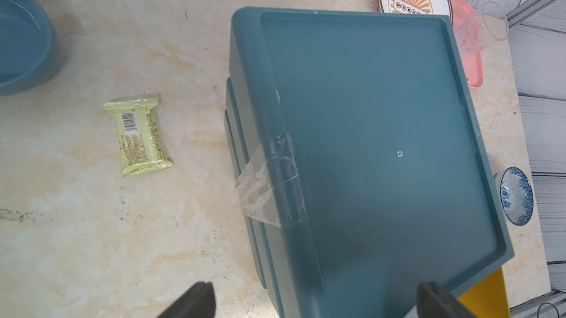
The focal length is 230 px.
- fingertip-to-teal box at (364, 137) distance: 9.3cm
